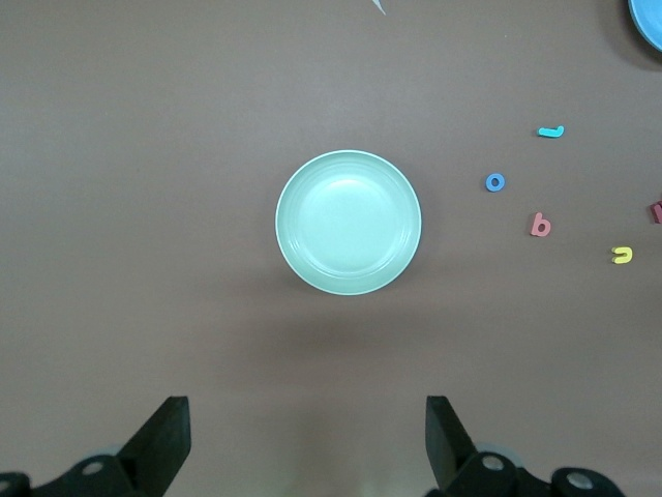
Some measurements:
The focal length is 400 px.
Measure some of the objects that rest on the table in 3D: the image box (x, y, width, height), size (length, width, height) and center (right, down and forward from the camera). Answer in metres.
1. mint green plate: [275, 150, 146, 145]; [0.192, 0.192, 0.022]; [0.023, -0.034, 0.558] m

